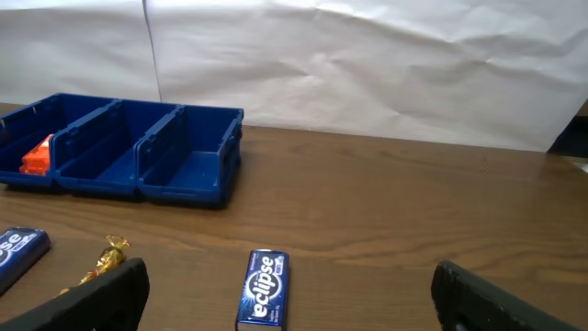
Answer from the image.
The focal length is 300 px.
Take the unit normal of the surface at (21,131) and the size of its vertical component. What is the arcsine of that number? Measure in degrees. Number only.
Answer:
1
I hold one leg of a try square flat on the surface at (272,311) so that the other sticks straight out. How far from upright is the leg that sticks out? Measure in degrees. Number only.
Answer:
1
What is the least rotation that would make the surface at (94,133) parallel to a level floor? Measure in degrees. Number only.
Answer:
89
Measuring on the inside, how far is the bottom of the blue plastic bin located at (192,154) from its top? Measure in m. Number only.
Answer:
0.08
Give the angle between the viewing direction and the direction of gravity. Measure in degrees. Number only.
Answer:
60
